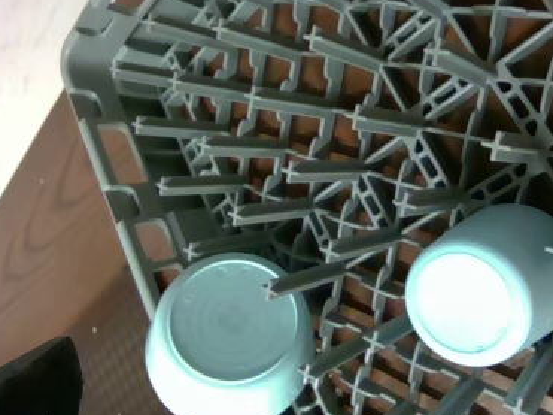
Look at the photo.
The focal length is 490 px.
Work out how far the spot at (277, 309) is from the camera's viewpoint.
Options: 21.6 centimetres | 32.5 centimetres
32.5 centimetres
Estimate the depth separation of the spot at (8, 327) relative to the spot at (117, 73).
Options: 26.4 centimetres | 38.9 centimetres
38.9 centimetres
Between the spot at (295, 84) and the spot at (102, 55), how far is it?
Options: 18.2 centimetres | 9.1 centimetres
18.2 centimetres
Between the spot at (261, 142) and the spot at (102, 55), which is further from where the shot was taken?
Options: the spot at (102, 55) | the spot at (261, 142)
the spot at (102, 55)
What's the z-distance of the spot at (295, 84) from the camera?
Options: 37.8 centimetres | 141.4 centimetres | 91.1 centimetres | 58.6 centimetres
37.8 centimetres
dist the spot at (158, 147) to the spot at (8, 327)?
Options: 50.5 centimetres | 33.4 centimetres
50.5 centimetres
